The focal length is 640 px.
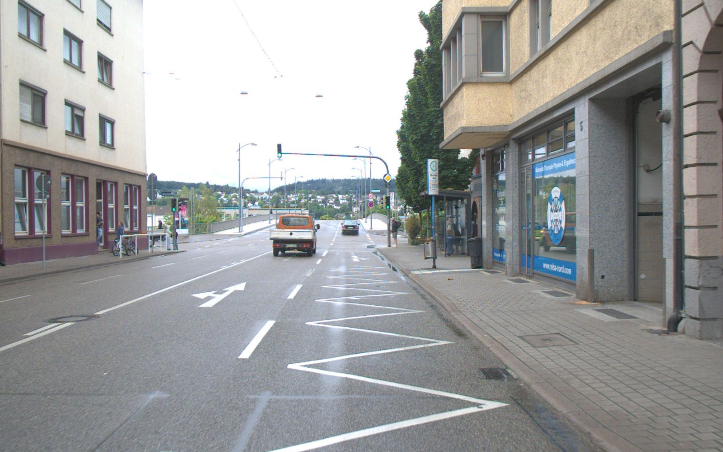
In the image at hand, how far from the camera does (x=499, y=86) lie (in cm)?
1662

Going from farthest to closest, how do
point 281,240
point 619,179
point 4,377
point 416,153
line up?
1. point 416,153
2. point 281,240
3. point 619,179
4. point 4,377

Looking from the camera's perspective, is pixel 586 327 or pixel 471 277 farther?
pixel 471 277

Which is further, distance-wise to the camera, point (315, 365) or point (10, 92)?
point (10, 92)

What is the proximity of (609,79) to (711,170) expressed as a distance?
10.4 ft

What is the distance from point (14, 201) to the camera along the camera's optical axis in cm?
2441

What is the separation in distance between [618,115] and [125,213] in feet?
102

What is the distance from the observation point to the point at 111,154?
34.4 metres

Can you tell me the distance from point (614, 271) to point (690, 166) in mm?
3544

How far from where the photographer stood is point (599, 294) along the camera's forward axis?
11.3m

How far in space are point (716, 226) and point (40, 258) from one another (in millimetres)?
25567

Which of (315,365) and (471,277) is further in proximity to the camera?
(471,277)

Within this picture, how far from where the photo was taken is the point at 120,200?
35.8 meters

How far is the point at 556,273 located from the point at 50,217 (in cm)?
2229

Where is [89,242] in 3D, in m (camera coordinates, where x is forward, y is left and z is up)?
(31.53, 13.28, -0.76)

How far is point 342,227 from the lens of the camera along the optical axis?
6272cm

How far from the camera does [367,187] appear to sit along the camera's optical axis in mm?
70110

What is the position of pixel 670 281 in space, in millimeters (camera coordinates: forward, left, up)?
(8559, -4093, -707)

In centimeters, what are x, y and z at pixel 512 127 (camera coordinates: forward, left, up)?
(1624, -381, 237)

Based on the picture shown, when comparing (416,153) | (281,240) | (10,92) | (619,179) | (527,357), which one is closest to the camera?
(527,357)

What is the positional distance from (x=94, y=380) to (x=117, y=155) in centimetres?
3143

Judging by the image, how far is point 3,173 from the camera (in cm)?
2374

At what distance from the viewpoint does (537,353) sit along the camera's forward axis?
7687 millimetres
